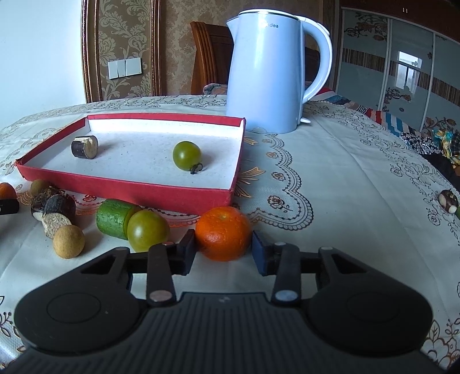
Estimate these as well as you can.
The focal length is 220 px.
Question: Tracing a straight line with your finger from the small green round fruit located at (147, 229) toward the orange located at (222, 230), do you move left or right?
Answer: Right

Question: If this photo were mirrored by mistake, on which side of the orange located at (222, 230) would the small green round fruit located at (147, 229) appear, left or right?
Answer: Right

